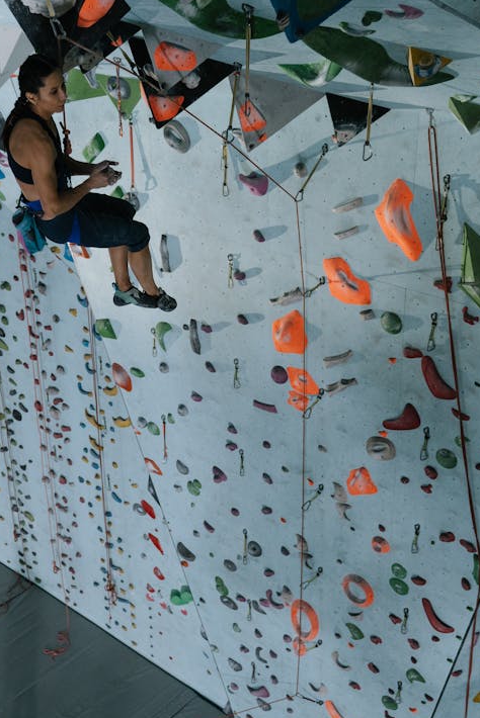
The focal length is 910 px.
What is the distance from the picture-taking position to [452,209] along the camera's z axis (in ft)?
7.72

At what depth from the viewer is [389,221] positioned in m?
2.48

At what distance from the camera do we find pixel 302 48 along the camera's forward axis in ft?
7.03

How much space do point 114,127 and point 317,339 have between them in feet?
2.98

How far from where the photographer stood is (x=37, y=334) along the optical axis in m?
5.06

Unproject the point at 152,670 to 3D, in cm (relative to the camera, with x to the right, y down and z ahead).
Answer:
(-56, 201, 570)

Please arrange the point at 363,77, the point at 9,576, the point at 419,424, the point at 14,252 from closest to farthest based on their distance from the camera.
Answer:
the point at 363,77, the point at 419,424, the point at 14,252, the point at 9,576

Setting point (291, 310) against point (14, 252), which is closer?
point (291, 310)

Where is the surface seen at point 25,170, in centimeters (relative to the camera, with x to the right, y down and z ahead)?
(-51, -44, 217)

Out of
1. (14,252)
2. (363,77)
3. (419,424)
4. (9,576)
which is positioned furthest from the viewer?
(9,576)

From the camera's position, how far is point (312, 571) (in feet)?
11.4

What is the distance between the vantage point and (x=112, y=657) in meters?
5.77

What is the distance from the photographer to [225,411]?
131 inches

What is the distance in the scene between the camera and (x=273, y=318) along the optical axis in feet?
9.66

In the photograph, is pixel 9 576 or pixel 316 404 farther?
pixel 9 576

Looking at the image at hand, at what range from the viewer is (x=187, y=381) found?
133 inches

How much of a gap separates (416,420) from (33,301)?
2797mm

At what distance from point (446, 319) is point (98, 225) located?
973mm

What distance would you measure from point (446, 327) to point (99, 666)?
159 inches

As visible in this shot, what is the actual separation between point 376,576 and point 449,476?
0.62 meters

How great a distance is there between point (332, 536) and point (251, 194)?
1296 mm

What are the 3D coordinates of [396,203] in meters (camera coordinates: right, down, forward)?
(0.41, -0.40, 2.44)

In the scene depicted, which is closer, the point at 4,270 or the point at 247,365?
the point at 247,365
